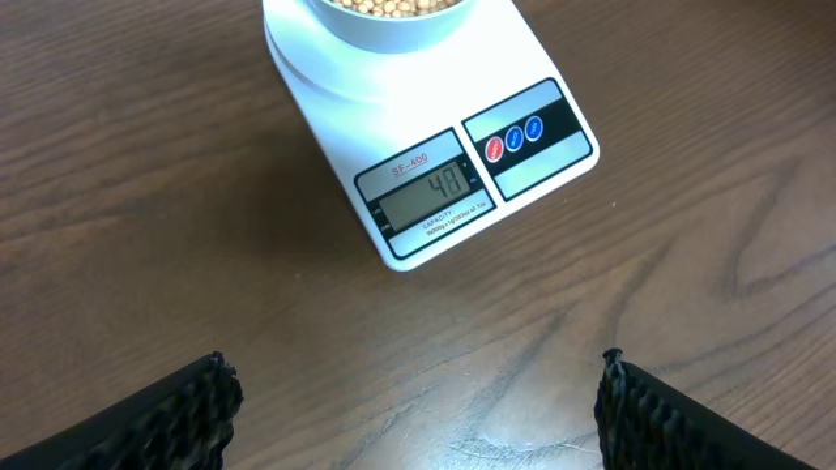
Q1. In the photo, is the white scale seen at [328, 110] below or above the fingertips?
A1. above

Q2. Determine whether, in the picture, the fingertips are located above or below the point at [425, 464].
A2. above

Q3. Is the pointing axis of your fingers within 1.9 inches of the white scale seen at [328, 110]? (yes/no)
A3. no

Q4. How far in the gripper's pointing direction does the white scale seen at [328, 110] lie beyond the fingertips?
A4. approximately 7 inches

